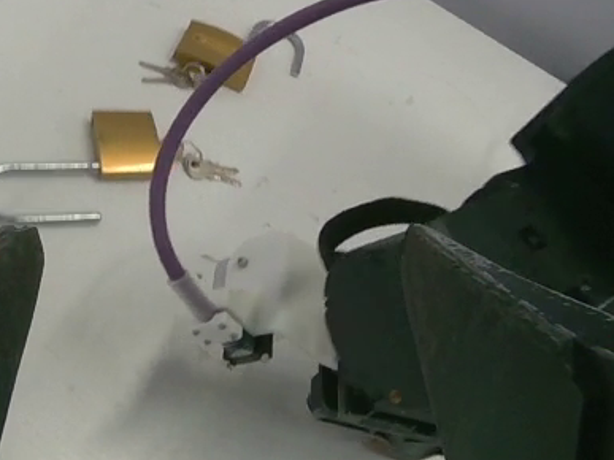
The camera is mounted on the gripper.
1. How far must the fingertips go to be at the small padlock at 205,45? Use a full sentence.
From the fingertips, the distance to the small padlock at 205,45 comes to 40.6 cm.
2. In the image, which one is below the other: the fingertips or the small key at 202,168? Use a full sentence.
The fingertips appear below the small key at 202,168 in the image.
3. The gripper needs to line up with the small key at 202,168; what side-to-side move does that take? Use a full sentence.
The TCP must translate sideways to align with the small key at 202,168, by 1.5 cm to the left.
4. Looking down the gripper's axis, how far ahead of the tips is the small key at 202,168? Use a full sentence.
The small key at 202,168 lies ahead of the gripper tips, along the gripper axis, by 21.7 cm.
